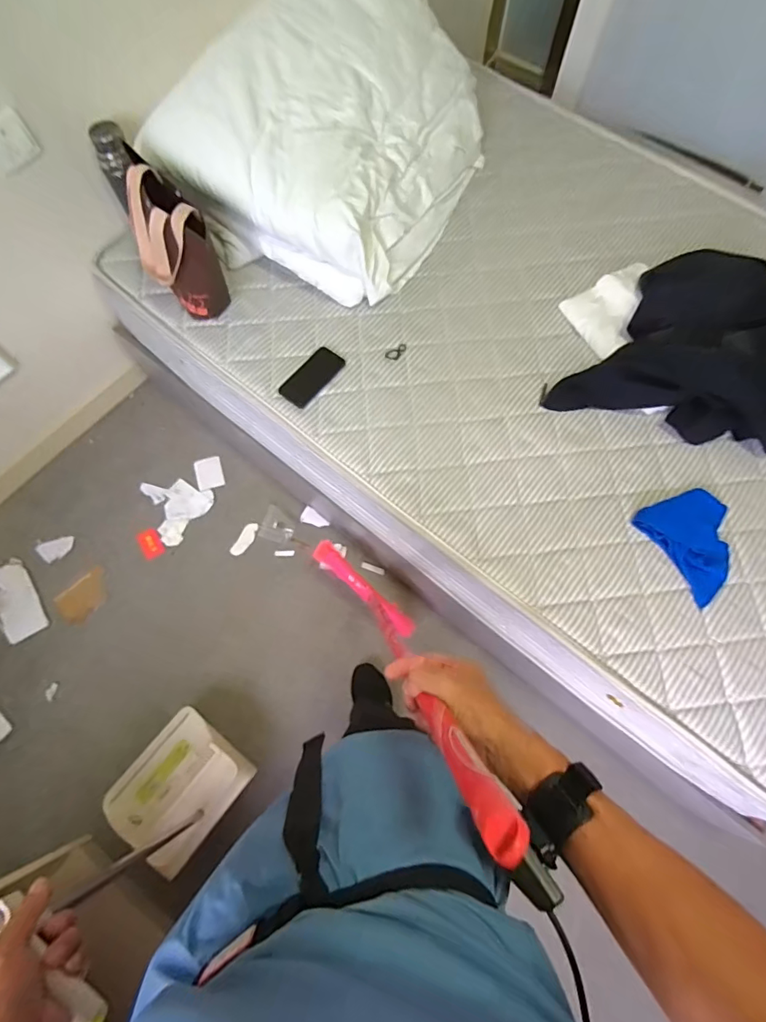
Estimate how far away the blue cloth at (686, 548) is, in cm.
98.2
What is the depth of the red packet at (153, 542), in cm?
139.9
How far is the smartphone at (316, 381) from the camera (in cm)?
111.5
